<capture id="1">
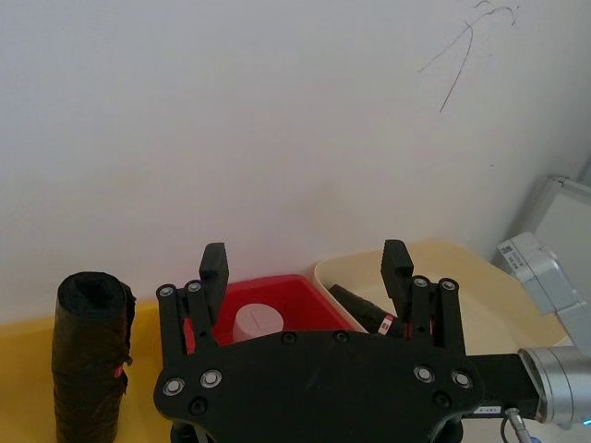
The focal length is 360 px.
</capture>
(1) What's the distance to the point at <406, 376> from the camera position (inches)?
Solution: 3.9 inches or so.
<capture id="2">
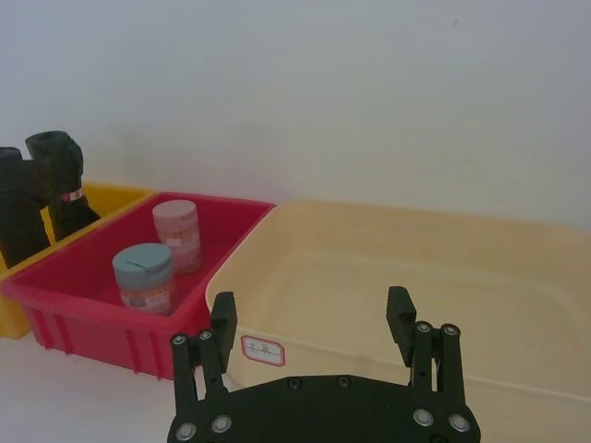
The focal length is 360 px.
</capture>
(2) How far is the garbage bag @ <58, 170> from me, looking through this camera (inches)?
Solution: 16.2 inches.
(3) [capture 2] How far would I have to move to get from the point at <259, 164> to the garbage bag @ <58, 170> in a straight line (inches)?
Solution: That's roughly 9.1 inches.
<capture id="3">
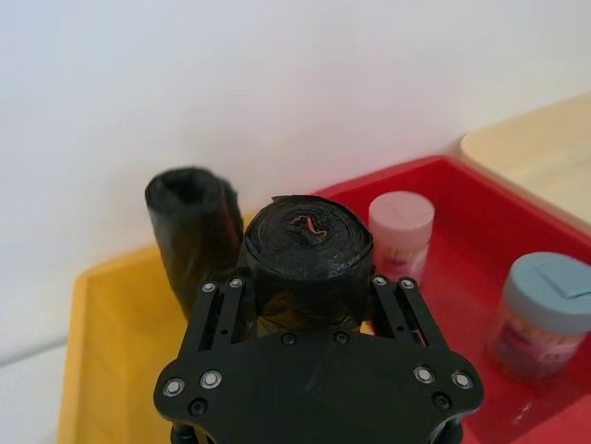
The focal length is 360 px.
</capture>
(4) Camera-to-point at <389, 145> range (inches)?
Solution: Around 14.3 inches.
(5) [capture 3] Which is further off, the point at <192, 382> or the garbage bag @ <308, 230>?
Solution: The garbage bag @ <308, 230> lies farther out.
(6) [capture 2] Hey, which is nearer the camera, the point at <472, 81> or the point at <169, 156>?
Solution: Should be the point at <472, 81>.
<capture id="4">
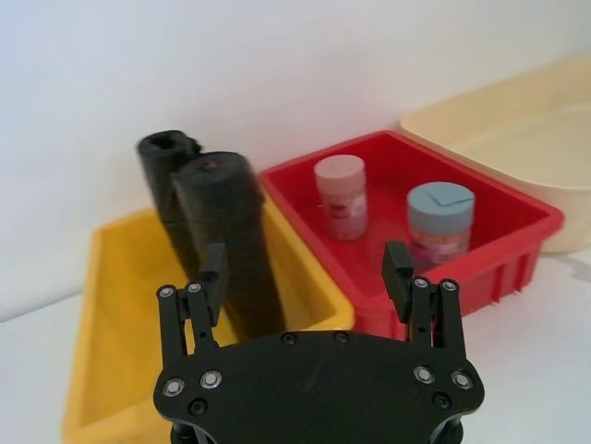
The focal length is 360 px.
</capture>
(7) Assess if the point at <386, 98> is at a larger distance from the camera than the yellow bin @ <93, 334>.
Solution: Yes.
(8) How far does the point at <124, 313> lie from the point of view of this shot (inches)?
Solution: Somewhere near 13.8 inches.
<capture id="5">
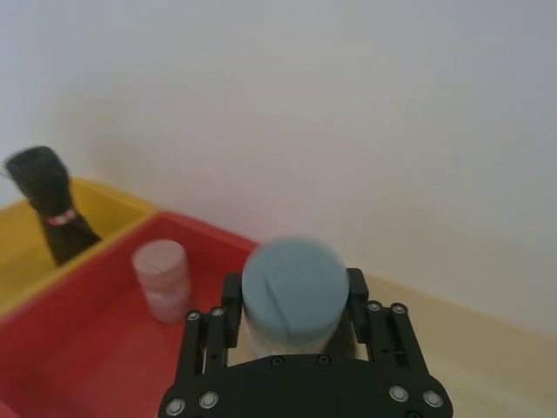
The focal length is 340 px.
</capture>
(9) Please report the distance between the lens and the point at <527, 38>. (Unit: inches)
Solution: The camera is 7.4 inches from the point at <527, 38>.
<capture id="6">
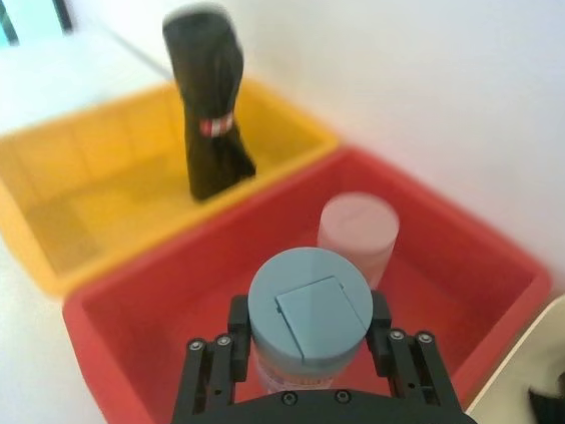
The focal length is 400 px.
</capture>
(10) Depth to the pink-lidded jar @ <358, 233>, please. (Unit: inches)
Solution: The depth is 9.4 inches.
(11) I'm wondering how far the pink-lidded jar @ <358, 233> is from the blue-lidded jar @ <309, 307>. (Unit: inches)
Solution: About 3.7 inches apart.
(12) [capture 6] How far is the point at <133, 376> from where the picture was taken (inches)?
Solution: The depth is 9.9 inches.
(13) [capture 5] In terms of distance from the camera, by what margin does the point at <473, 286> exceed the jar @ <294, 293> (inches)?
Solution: By about 5.3 inches.
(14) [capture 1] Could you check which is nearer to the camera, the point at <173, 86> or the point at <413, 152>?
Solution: It's the point at <173, 86>.
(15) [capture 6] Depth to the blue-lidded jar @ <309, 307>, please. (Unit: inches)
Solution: Looks like 6.0 inches.
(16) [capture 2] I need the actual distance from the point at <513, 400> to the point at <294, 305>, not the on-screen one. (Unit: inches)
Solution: The distance is about 9.2 inches.
